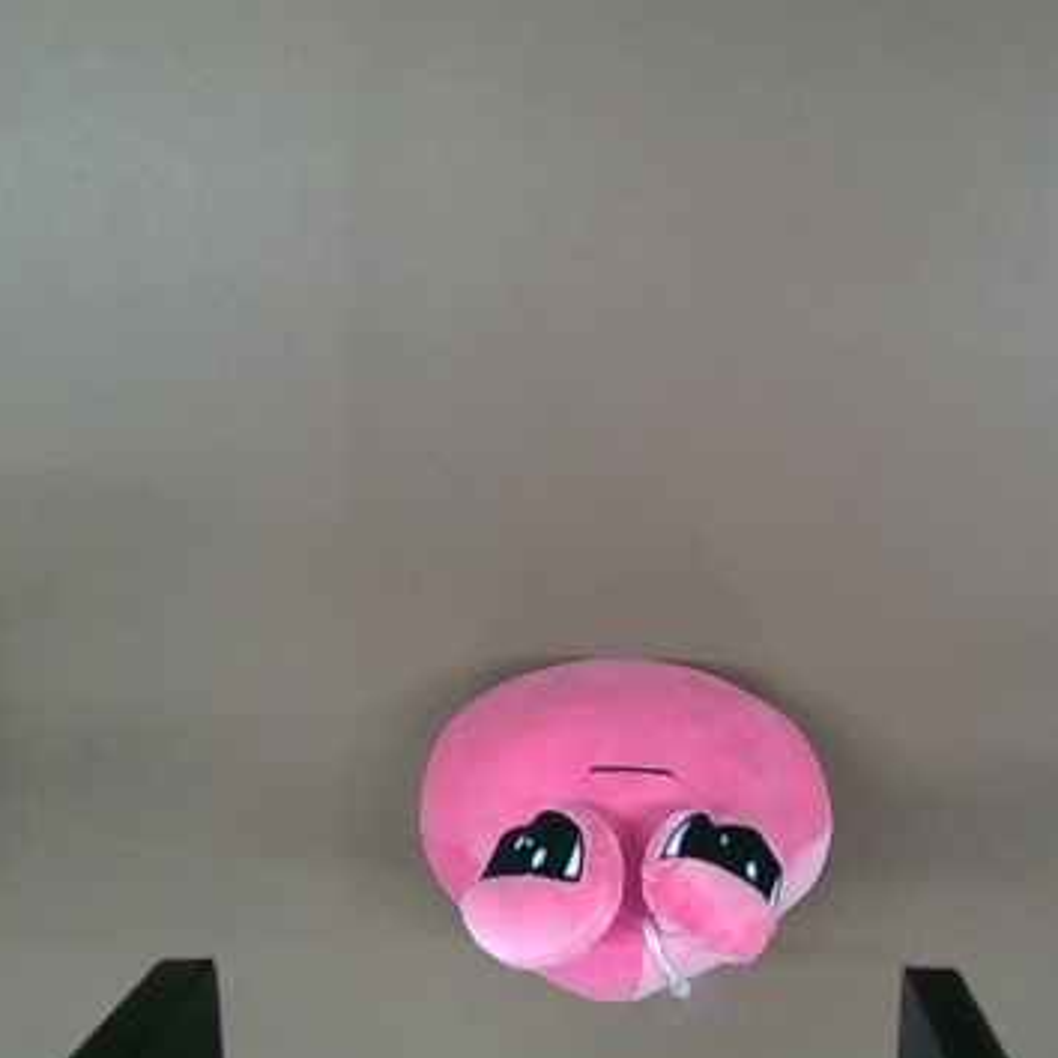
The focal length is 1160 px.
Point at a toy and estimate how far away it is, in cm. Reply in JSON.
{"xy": [629, 829], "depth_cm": 44.2}
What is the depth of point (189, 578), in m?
0.59
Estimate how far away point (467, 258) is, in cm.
55.1
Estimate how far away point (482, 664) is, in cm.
59.2
